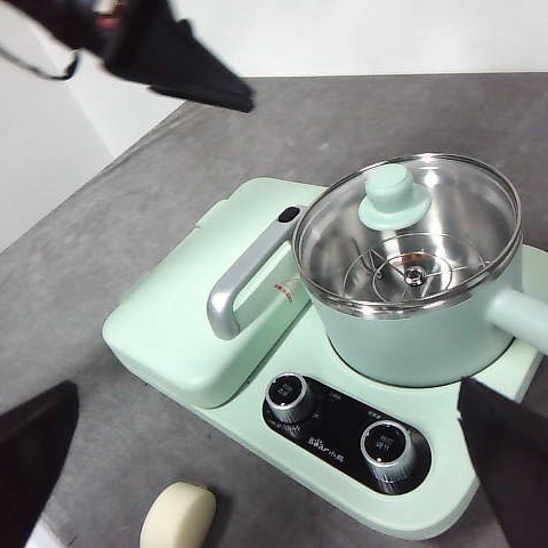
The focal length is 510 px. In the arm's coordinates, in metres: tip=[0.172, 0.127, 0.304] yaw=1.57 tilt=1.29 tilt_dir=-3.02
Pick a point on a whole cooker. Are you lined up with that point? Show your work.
Whole cooker: pixel (234, 341)
Spot straight below the gripper: below the image
Offset right in the image ~ -0.102 m
Offset up in the image ~ 0.215 m
Image right, in the arm's axes = (cos(yaw), sin(yaw)) = (cos(1.57), sin(1.57)) = (0.001, 1.000)
Image up, in the arm's axes = (-sin(yaw), cos(yaw)) = (-1.000, 0.001)
Move = offset right * image right + offset up * image up = -0.102 * (0.001, 1.000) + 0.215 * (-1.000, 0.001) = (-0.215, -0.102) m
Goal = tip + move = (0.172, 0.127) + (-0.215, -0.102) = (-0.043, 0.025) m
Distance to move = sqrt((-0.215)**2 + (-0.102)**2) = 0.238 m
Lined up (within 0.02 m)? 0.238 >= 0.02, so no
